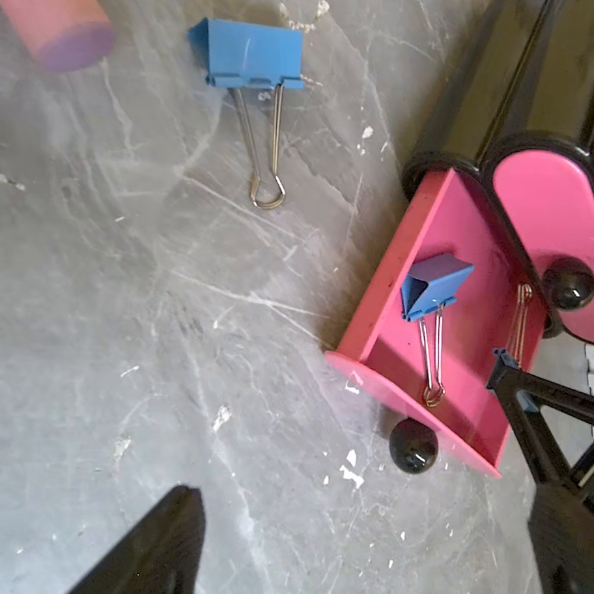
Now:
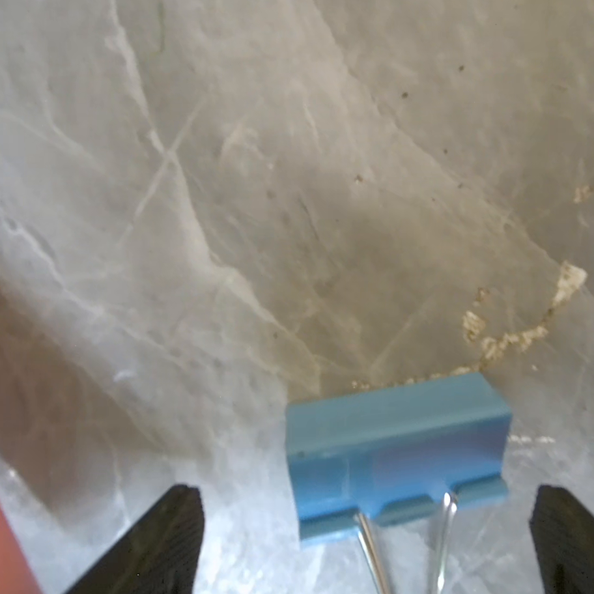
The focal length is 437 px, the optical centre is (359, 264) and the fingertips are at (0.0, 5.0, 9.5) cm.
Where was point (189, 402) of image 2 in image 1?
out of view
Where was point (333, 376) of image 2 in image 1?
[219, 11]
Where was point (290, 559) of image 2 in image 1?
[203, 110]
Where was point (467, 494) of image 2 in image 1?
[288, 84]
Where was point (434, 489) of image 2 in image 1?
[273, 78]
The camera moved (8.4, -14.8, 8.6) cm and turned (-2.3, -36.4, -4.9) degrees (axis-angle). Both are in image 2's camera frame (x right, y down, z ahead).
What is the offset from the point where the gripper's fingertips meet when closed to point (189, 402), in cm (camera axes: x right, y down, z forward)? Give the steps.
In image 1: out of view, so can't triangulate
Depth by eye ≈ 10.8 cm
Right of the camera ≈ -4.2 cm
Down from the camera ≈ 3.2 cm
Offset = (right, down, depth) − fingertips = (-4.2, 3.2, 10.8) − (0.0, 5.0, 9.5) = (-4.2, -1.8, 1.3) cm
Between the fingers? no
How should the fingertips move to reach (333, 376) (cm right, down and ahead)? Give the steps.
In image 1: (219, 11)
Lens distortion: small, but non-square pixels can throw off triangulation
Depth by eye ≈ 11.2 cm
Right of the camera ≈ -0.7 cm
Down from the camera ≈ 2.7 cm
Offset = (right, down, depth) − fingertips = (-0.7, 2.7, 11.2) − (0.0, 5.0, 9.5) = (-0.7, -2.3, 1.7) cm
Between the fingers? no
